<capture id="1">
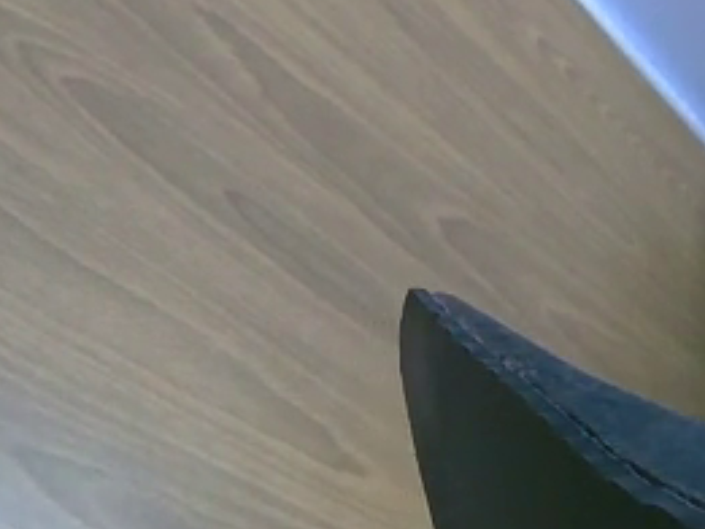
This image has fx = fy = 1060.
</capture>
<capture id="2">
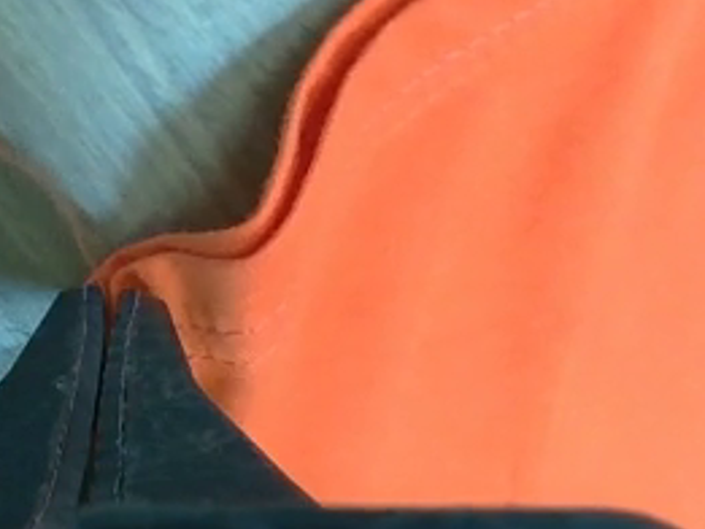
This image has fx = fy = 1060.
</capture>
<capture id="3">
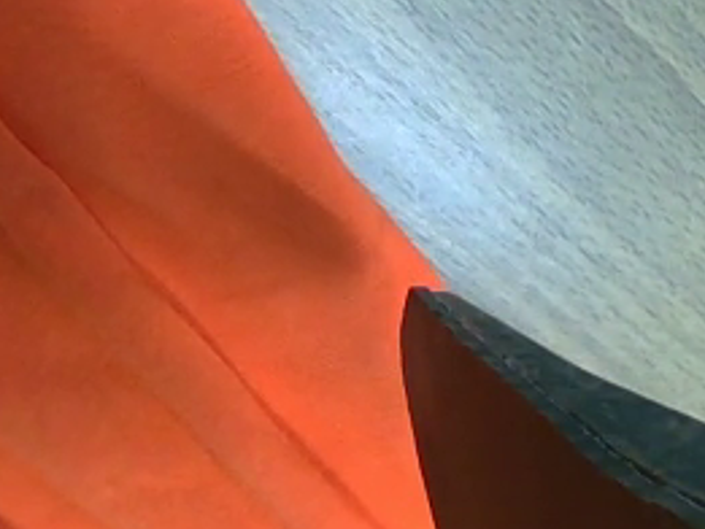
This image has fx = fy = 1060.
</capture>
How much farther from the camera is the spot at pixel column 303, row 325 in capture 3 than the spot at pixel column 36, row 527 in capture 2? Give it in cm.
11.4cm
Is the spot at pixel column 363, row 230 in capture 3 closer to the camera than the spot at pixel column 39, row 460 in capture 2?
nope
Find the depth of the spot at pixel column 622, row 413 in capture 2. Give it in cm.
~20.9cm
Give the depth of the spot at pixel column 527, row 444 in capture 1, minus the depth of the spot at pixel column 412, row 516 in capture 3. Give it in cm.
-10.2cm
